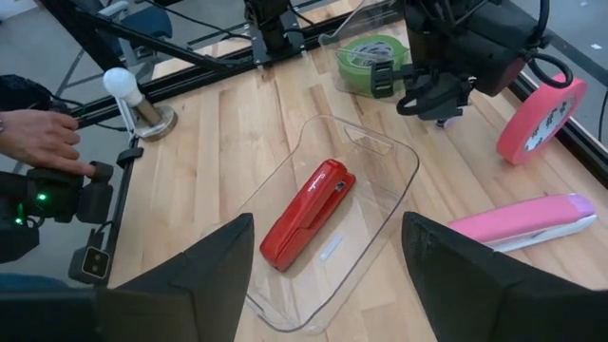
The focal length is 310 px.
Question: If an outpainting tool extended the scene outward past the pink tape roll, away from the red stapler at [317, 199], which border would grow, left or right? Answer in JSON.
Answer: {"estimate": "right"}

Question: Counting everything to the gripper's left as seen by the camera, is the pink tape roll one of the things counted? Answer in JSON.
Answer: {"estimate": "no"}

Question: Going left to right through the image, is the red stapler at [317, 199] the first of the red stapler at [317, 199] and the pink stapler at [543, 218] you would count? Answer in JSON.
Answer: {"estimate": "yes"}

